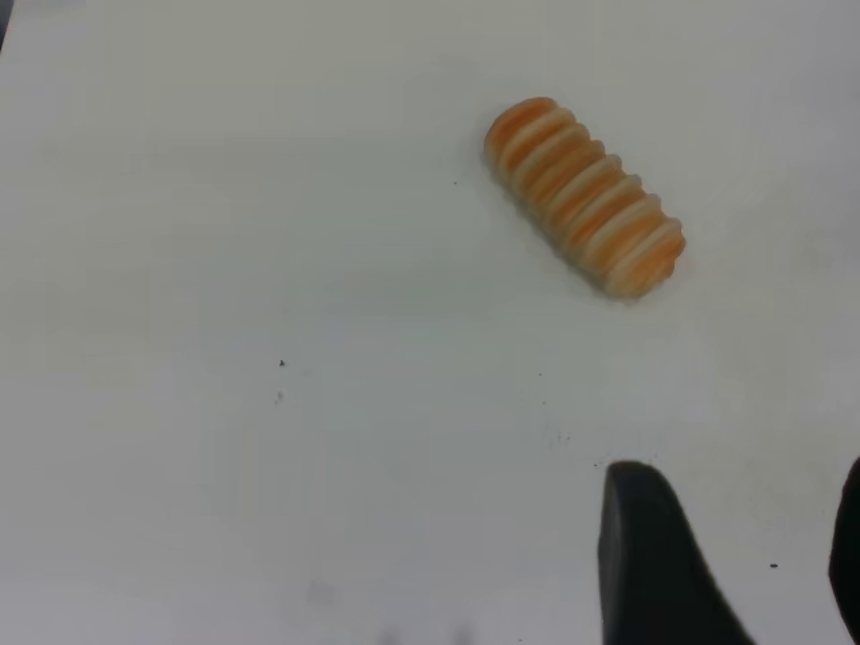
Along whichever side is longest, how long is the bread at (x=586, y=196)? In cm, please. Round it. Answer in JSON.
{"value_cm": 14}
need width of the bread at (x=586, y=196)
In cm, please. Round it. Answer in JSON.
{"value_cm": 6}
